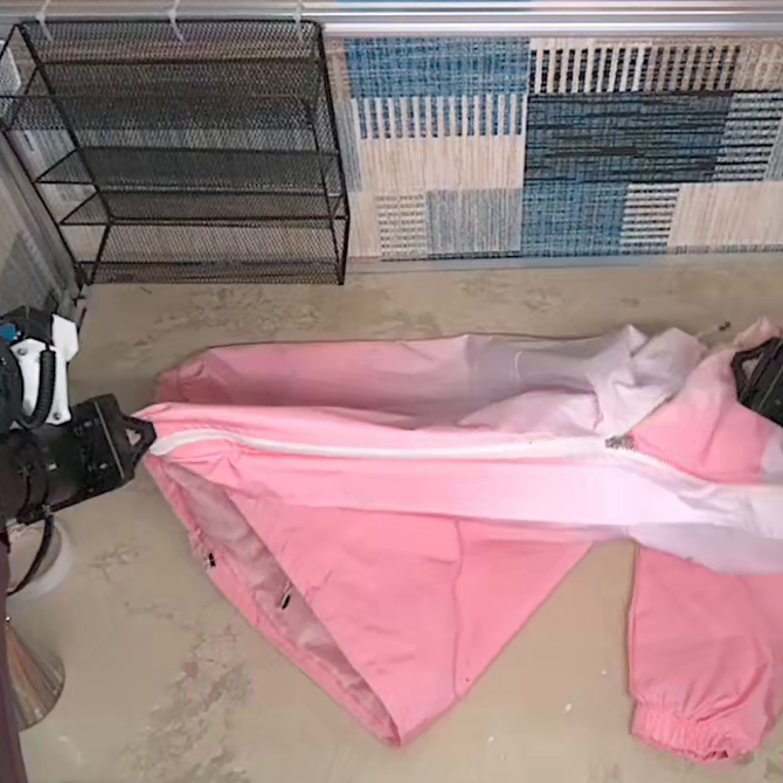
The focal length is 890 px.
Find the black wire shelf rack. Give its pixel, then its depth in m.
(166, 152), 1.119 m
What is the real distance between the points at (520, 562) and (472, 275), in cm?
43.2
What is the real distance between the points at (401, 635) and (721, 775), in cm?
32.2
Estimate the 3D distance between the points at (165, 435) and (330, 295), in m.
0.485
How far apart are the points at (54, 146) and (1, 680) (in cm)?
81.8
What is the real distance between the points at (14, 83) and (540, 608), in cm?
78.6
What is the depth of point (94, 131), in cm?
109.5
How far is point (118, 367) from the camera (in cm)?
113.8
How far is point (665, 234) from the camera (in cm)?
124.0
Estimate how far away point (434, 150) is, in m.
1.131
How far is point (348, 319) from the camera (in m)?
1.188
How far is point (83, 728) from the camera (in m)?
0.852
